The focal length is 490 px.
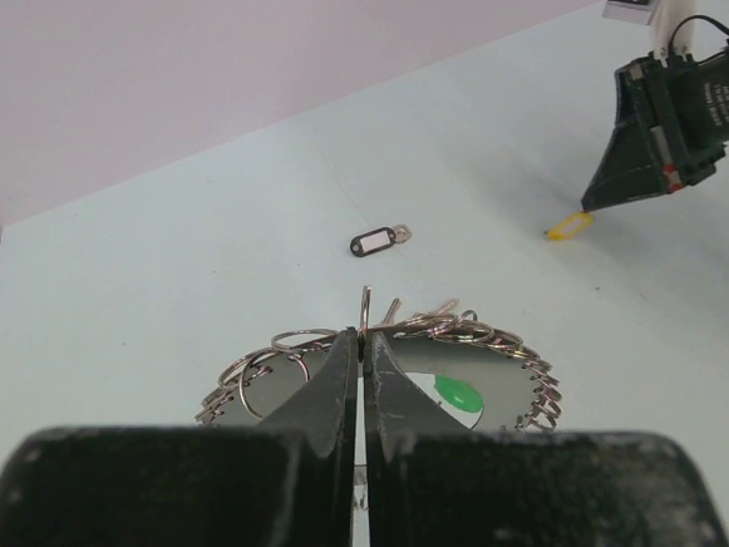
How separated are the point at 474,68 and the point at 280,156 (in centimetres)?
30.7

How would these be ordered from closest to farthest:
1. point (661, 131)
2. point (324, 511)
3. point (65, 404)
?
1. point (324, 511)
2. point (661, 131)
3. point (65, 404)

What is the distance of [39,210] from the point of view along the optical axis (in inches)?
25.95

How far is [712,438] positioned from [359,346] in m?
0.338

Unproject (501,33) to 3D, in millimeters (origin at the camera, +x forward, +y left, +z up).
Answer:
(747, -208, 365)

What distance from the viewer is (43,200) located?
652 mm

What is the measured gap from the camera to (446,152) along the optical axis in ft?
1.956

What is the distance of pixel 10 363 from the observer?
50.3cm

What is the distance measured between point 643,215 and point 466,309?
0.206 m

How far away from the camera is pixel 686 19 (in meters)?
0.338

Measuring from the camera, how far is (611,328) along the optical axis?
1.340ft

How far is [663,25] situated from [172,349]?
0.485 meters

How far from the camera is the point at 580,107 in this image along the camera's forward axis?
0.605 metres

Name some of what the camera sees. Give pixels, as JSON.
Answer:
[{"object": "green tag", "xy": [457, 393]}]

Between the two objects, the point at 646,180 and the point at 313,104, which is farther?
the point at 313,104

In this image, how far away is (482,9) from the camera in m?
0.708

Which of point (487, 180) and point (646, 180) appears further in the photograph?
point (487, 180)

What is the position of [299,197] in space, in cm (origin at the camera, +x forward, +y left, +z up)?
(59.0, 7.8, 9.1)
